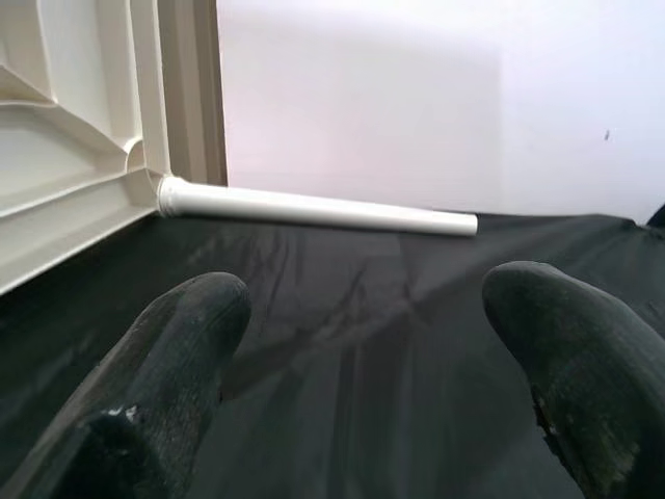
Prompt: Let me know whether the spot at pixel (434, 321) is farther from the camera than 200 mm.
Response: Yes.

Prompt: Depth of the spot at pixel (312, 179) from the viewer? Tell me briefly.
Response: Estimated at 617 mm.

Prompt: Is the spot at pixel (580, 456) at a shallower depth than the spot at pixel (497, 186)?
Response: Yes.

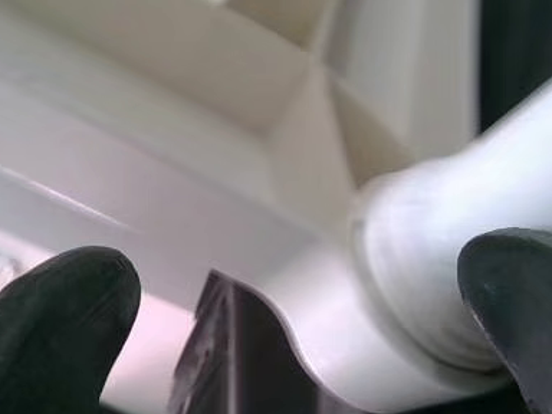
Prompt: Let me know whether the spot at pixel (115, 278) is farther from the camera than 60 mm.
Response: Yes.

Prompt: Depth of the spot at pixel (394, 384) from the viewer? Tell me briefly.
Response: Estimated at 111 mm.

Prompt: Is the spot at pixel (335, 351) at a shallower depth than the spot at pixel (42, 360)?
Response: No.

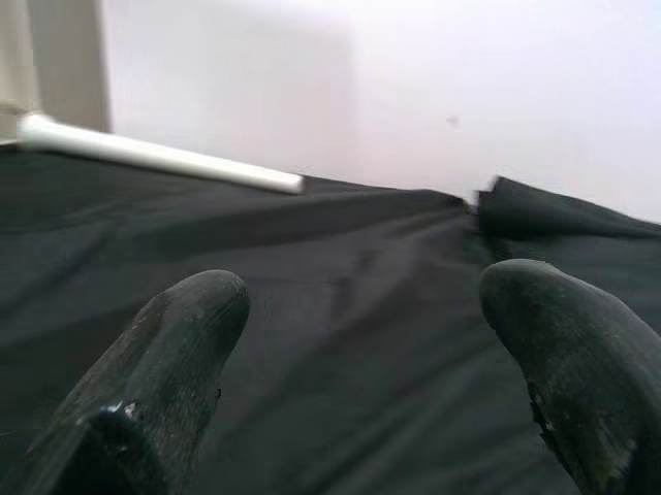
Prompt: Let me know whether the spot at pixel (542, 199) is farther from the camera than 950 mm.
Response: No.

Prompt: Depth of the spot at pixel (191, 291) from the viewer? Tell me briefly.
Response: Estimated at 83 mm.

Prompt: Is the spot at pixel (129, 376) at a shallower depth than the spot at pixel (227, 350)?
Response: Yes.

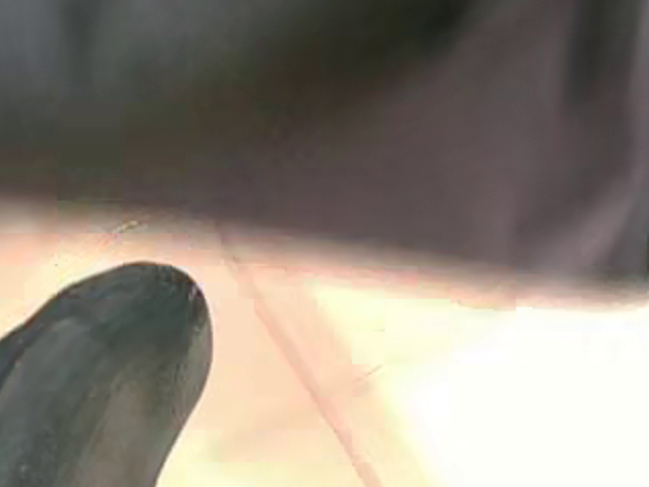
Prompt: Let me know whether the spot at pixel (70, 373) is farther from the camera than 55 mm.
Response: Yes.

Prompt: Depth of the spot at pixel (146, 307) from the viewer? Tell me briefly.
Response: Estimated at 87 mm.

